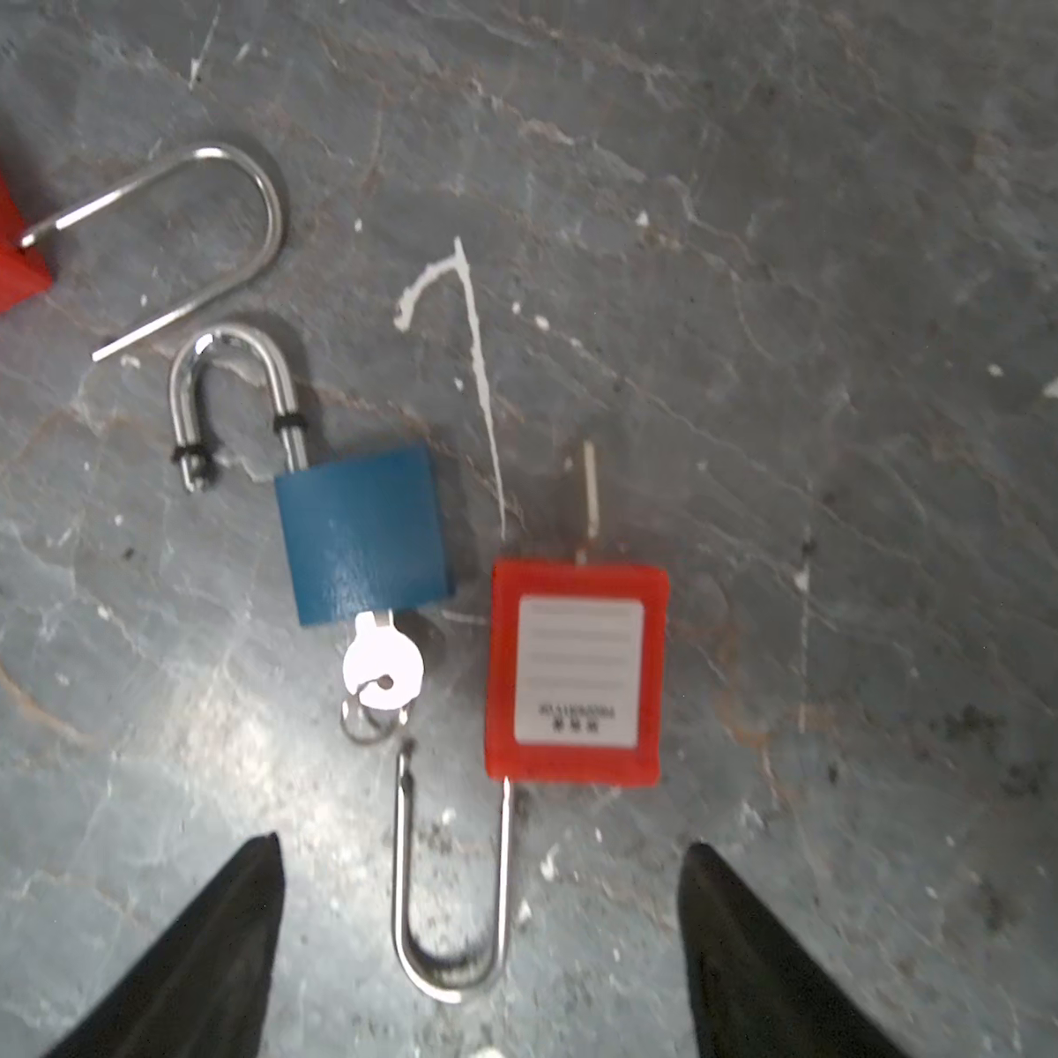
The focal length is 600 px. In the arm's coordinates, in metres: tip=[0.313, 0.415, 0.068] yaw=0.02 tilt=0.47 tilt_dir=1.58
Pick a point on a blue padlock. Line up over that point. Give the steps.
Blue padlock: at (361, 536)
Spot straight below the gripper: (474, 740)
Error right in the picture ≈ -0.025 m
Error up in the picture ≈ 0.049 m
Picture right, in the arm's axes = (cos(yaw), sin(yaw)) = (cos(0.02), sin(0.02)) = (1.000, 0.020)
Picture up, in the arm's axes = (-sin(yaw), cos(yaw)) = (-0.020, 1.000)
Move = error right * picture right + error up * picture up = -0.025 * (1.000, 0.020) + 0.049 * (-0.020, 1.000) = (-0.026, 0.049) m
Target = tip + move = (0.313, 0.415) + (-0.026, 0.049) = (0.287, 0.464) m
Length of the move = sqrt((-0.026)^2 + 0.049^2) = 0.055 m
Lined up before moving (within 0.02 m)? 0.055 >= 0.02, so no
